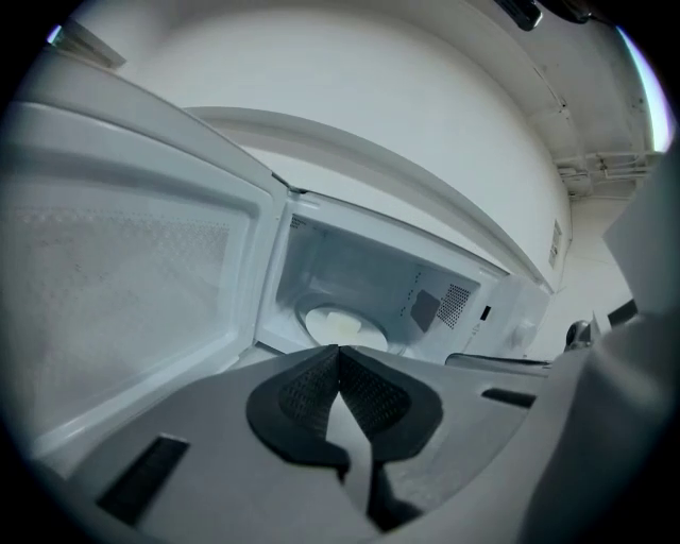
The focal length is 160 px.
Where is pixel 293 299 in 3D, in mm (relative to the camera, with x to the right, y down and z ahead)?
(-102, 66, 349)

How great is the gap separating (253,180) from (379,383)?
17.5cm

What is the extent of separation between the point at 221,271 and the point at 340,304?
33.3cm

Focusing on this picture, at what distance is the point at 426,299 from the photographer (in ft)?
1.074

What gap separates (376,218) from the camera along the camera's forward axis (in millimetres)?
185

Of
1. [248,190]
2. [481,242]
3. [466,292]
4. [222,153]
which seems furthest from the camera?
[481,242]

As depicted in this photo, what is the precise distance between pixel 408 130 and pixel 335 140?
0.403 metres

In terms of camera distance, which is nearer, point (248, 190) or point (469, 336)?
point (248, 190)

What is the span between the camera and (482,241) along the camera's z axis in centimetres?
100.1

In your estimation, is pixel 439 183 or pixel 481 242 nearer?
pixel 439 183

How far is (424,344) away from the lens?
268mm

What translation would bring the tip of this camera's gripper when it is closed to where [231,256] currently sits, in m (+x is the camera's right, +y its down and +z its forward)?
(-0.116, -0.066, 0.033)

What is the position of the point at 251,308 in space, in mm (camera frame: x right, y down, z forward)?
(-116, 52, 194)

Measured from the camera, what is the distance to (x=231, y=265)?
0.146 m

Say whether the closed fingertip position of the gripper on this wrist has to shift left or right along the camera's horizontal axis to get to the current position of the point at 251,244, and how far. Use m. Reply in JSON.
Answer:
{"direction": "left", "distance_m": 0.102}

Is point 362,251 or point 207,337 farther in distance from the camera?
point 362,251

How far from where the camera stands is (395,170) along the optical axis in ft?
2.723

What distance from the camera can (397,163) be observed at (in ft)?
2.485

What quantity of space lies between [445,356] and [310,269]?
1.224 ft

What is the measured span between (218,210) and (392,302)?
46.3 centimetres

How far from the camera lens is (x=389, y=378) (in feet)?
0.214

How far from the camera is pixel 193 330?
0.392 feet

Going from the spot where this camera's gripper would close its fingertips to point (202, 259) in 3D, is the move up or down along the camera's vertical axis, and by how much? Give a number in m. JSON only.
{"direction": "up", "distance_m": 0.062}

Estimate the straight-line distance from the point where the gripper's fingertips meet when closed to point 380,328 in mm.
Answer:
284

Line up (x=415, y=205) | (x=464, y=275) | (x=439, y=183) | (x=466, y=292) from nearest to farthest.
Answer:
(x=464, y=275), (x=466, y=292), (x=439, y=183), (x=415, y=205)

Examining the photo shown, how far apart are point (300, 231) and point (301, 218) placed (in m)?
0.050

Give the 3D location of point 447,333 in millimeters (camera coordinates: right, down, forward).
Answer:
(173, 102, 218)
